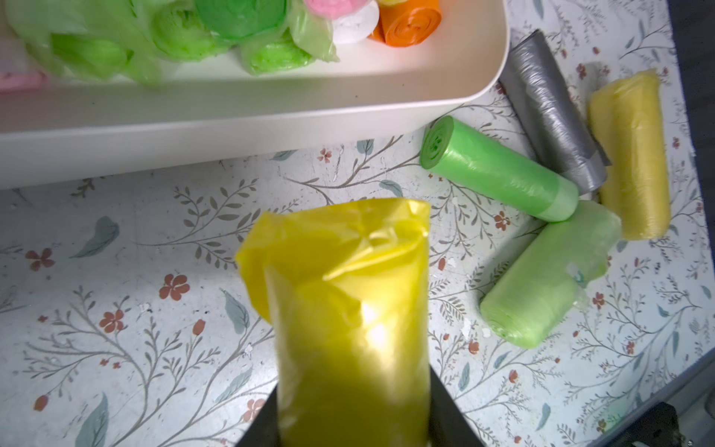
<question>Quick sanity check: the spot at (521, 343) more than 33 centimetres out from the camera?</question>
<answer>Nope</answer>
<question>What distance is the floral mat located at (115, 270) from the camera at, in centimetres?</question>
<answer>15.2 centimetres</answer>
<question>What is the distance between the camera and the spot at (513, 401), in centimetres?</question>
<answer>24.2 centimetres</answer>
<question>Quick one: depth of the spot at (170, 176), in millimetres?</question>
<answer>162 millimetres</answer>
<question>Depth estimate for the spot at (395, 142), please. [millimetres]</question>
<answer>213 millimetres</answer>
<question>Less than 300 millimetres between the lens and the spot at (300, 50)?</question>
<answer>Yep</answer>
